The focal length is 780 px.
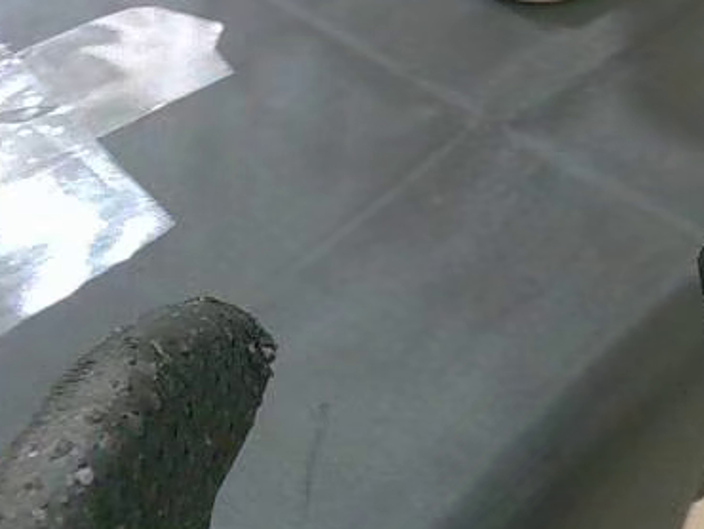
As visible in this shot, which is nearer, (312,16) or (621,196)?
(621,196)

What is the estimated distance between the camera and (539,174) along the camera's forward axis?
0.203 metres

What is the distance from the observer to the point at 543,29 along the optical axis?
0.799 ft

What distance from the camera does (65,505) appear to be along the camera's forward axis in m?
0.064

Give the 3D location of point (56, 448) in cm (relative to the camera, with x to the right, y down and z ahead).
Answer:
(-2.5, 1.5, 6.8)

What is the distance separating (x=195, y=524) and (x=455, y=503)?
0.261 ft

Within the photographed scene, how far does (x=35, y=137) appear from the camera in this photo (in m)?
0.222

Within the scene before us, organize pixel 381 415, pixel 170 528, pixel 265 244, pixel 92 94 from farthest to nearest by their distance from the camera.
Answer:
pixel 92 94 > pixel 265 244 > pixel 381 415 > pixel 170 528

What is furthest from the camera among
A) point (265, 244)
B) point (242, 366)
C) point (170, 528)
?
point (265, 244)

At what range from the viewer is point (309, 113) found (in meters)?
0.225

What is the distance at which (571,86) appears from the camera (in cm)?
22.5

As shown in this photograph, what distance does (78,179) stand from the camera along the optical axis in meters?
0.211

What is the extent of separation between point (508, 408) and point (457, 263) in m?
0.040

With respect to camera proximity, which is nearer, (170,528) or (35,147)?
(170,528)

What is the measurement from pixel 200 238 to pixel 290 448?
6.2cm

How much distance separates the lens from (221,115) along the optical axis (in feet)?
0.744

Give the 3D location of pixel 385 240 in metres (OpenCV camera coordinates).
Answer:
(0.009, -0.006, 0.192)

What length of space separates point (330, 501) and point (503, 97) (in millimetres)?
128

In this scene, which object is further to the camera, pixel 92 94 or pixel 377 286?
pixel 92 94

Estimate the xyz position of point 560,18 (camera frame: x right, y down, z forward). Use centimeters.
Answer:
(6.8, -8.1, 24.7)

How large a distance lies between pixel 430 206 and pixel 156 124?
3.27 inches

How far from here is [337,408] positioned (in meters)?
0.165

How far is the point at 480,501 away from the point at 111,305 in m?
0.095
